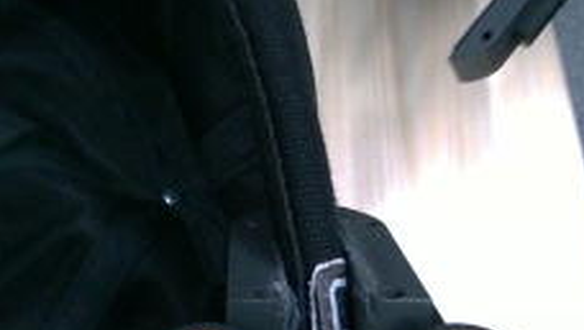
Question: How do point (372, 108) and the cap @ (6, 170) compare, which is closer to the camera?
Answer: The cap @ (6, 170).

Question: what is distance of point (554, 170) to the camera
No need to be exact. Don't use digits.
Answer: Twenty-three centimetres.

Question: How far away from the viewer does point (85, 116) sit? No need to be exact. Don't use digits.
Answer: Twenty centimetres.

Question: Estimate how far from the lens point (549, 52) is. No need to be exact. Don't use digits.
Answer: Twenty-six centimetres.

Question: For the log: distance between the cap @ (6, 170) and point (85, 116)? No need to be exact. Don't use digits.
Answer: Four centimetres.

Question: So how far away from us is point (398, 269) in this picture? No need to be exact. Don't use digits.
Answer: Nine centimetres.

